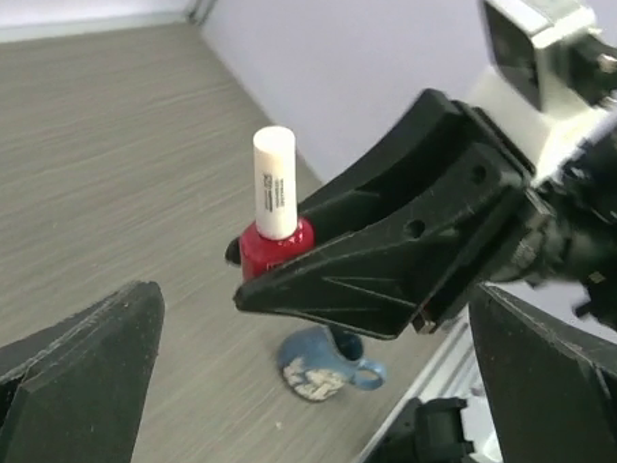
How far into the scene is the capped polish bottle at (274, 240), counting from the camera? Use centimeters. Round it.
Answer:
22cm
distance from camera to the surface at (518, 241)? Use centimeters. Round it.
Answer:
22cm
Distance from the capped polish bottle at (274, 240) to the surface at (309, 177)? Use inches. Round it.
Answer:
27in
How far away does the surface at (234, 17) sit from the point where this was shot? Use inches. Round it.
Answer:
37in
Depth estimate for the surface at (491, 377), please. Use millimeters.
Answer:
130mm
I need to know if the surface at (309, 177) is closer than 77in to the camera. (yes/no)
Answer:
yes
